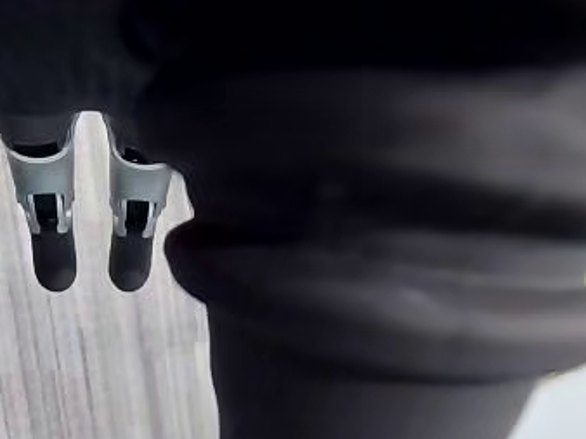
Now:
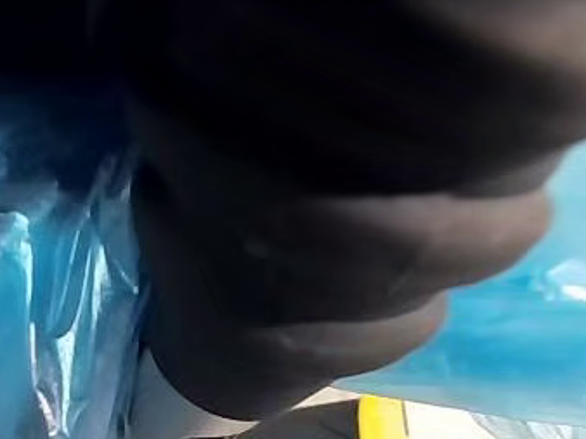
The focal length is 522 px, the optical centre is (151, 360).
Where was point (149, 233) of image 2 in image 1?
moved
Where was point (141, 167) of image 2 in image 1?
moved
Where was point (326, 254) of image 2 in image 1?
on the gripper
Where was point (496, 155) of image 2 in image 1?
on the gripper
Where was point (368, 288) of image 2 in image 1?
on the gripper
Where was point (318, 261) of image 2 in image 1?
on the gripper
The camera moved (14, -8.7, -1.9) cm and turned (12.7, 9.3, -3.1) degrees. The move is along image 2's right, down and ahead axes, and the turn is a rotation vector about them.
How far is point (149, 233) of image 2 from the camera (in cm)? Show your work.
Same point in image 1: it moved, so can't triangulate
Estimated depth ≈ 7.6 cm
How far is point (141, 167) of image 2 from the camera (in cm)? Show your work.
Same point in image 1: it moved, so can't triangulate
Estimated depth ≈ 7.4 cm
